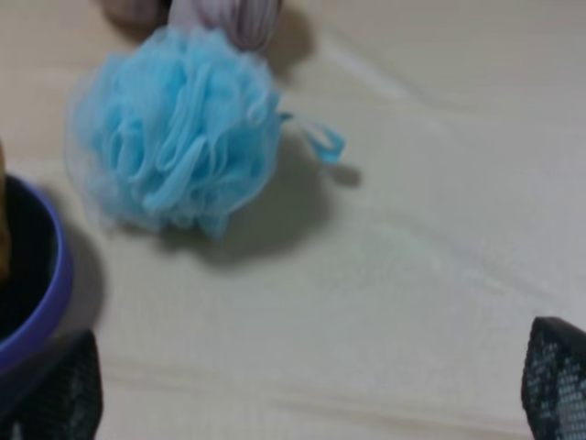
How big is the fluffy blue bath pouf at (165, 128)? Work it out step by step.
Physical span ≈ 13.7 cm
Edges: (67, 117), (278, 141)
Span in the image = √((278 − 67)² + (141 − 117)²) = 212 px
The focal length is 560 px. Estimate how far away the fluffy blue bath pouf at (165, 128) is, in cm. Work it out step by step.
Depth = focal length × physical span ÷ span in the image = 560 × 13.7 ÷ 212 = 36.2 cm
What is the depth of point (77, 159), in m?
0.366
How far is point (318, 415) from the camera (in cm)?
35.3
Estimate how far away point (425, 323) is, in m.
0.390
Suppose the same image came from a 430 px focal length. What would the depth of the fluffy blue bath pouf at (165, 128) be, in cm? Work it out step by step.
Depth = focal length × physical span ÷ span in the image = 430 × 13.7 ÷ 212 = 27.8 cm
